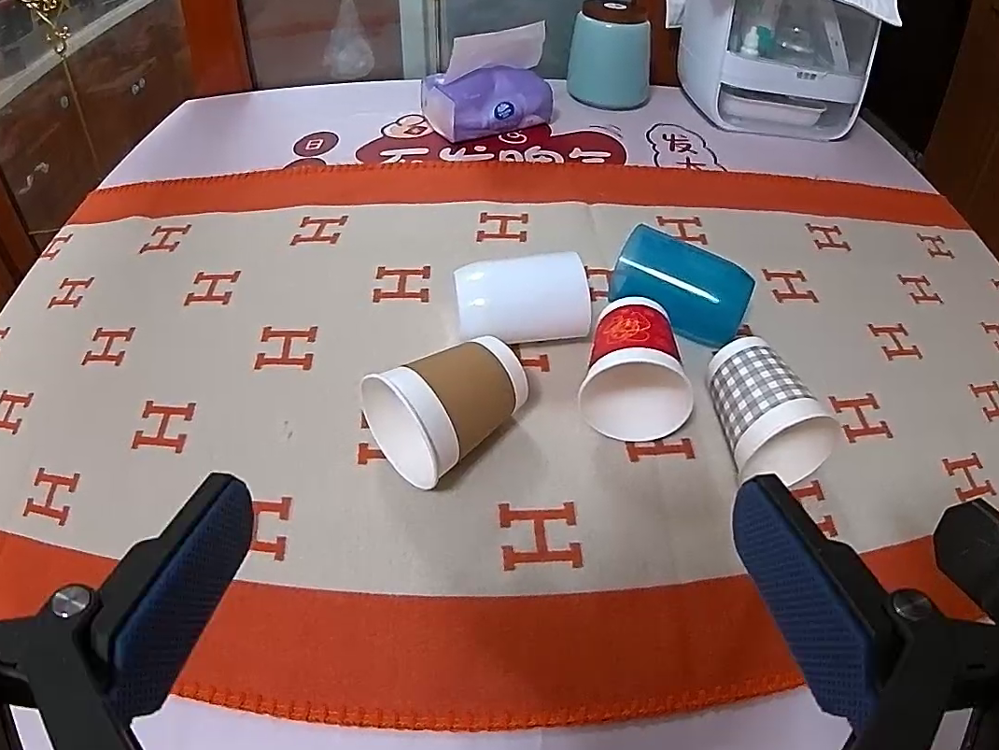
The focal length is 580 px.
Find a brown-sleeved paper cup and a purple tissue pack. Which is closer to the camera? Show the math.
Brown-sleeved paper cup: at (430, 411), depth ≈ 30.6 cm
Purple tissue pack: at (492, 99), depth ≈ 63.4 cm
Compare the depths: 30.6 < 63.4
Closer: brown-sleeved paper cup
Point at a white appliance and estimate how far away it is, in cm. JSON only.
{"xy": [778, 7], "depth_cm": 58.3}
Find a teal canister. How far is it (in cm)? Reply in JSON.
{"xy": [612, 32], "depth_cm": 64.6}
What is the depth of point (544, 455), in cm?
35.7
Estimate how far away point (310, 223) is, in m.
0.535
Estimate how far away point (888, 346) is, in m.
0.418
